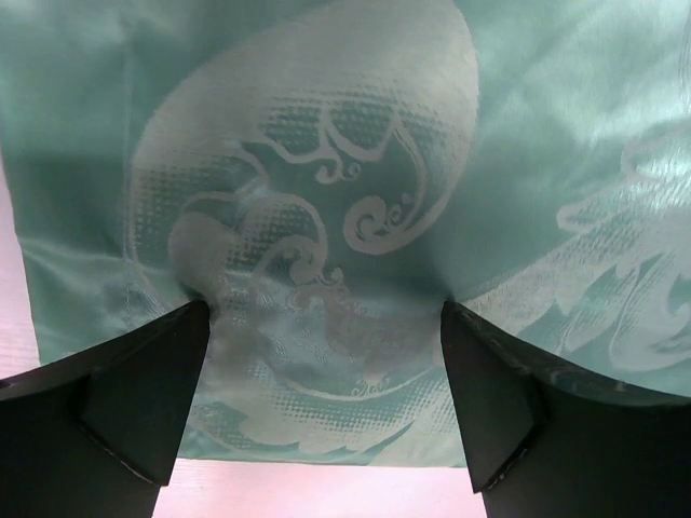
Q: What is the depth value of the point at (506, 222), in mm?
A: I'd estimate 131 millimetres.
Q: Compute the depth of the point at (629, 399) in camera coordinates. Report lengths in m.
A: About 0.063 metres.
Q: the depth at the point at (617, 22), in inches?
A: It's roughly 3.9 inches from the lens.
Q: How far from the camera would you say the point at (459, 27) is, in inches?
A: About 3.8 inches from the camera.
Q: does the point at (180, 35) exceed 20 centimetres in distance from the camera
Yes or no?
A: No
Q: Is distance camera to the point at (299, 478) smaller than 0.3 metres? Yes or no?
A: Yes
